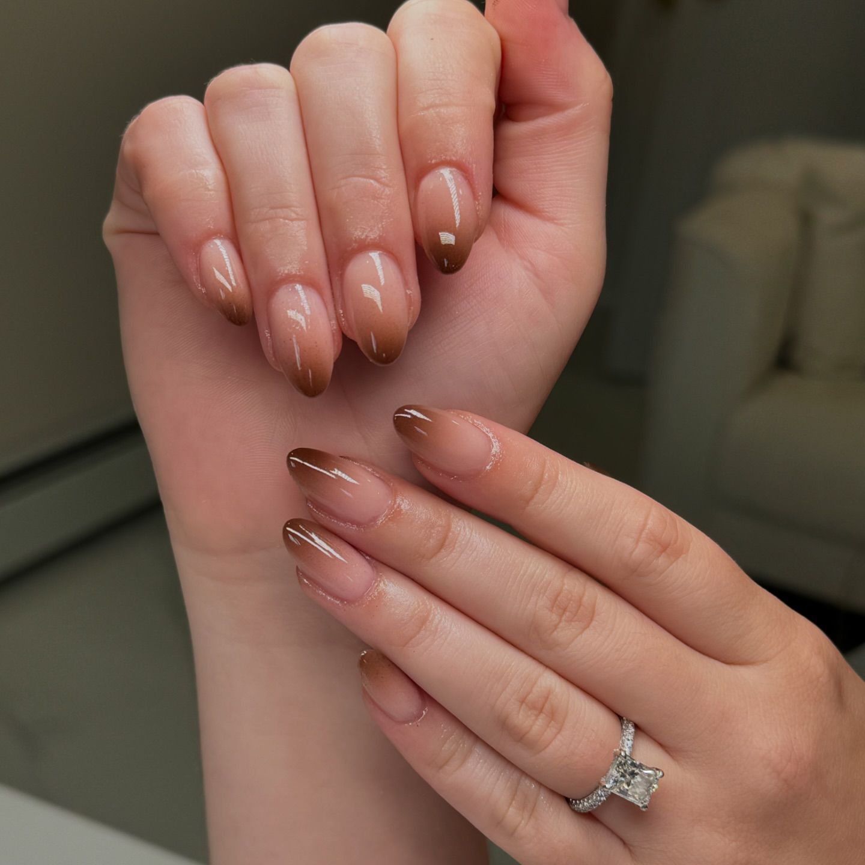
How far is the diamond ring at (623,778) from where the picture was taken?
Looks like 20.9 centimetres.
